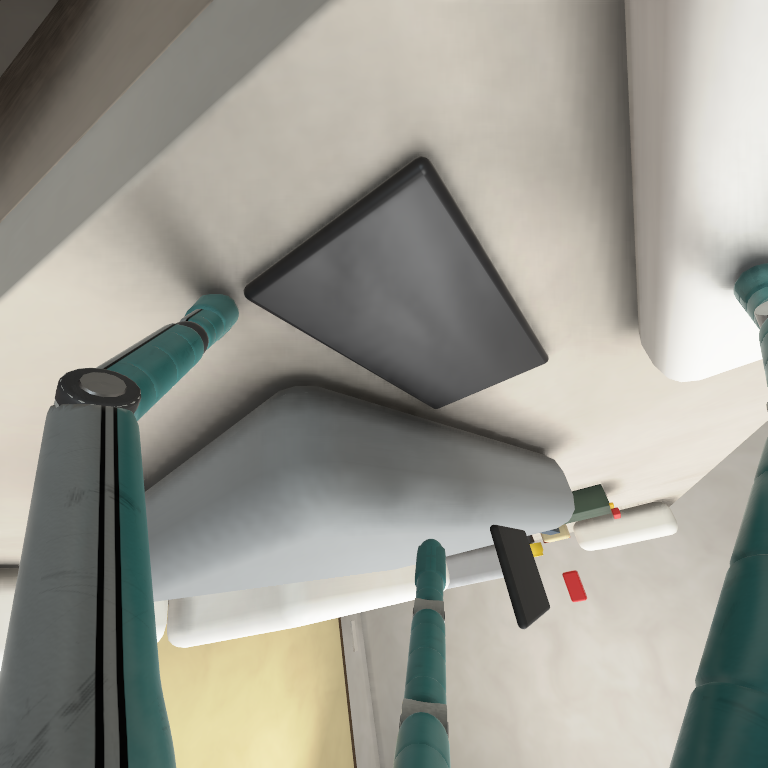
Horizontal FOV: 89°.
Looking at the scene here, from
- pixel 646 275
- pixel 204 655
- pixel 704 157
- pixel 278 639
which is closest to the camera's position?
pixel 704 157

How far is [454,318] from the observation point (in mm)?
199

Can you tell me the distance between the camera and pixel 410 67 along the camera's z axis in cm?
10.7

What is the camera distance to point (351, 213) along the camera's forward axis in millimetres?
137

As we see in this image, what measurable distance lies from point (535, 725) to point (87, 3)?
162.11 inches

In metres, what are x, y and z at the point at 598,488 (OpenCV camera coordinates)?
(0.442, 0.215, 0.806)

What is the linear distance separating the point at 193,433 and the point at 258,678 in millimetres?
2995

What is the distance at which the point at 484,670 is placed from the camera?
3.198m

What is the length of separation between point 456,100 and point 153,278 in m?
0.126

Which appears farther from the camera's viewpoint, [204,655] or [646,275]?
[204,655]

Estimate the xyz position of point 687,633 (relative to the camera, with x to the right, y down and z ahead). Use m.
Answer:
(2.089, 1.718, 2.692)

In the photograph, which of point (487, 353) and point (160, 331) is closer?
point (160, 331)

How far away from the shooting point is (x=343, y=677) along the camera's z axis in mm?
3167

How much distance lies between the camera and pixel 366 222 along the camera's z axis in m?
0.139

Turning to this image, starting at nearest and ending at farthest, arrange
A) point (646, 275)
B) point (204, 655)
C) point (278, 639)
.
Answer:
1. point (646, 275)
2. point (204, 655)
3. point (278, 639)

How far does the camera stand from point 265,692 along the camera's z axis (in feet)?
8.290

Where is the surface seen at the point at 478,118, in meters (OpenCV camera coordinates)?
(0.030, -0.083, 0.122)

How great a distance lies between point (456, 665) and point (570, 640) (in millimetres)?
968

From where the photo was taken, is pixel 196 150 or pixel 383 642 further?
pixel 383 642

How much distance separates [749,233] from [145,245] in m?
0.196

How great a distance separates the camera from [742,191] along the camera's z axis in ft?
0.338

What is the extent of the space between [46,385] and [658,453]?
0.770m

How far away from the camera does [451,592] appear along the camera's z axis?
11.559ft
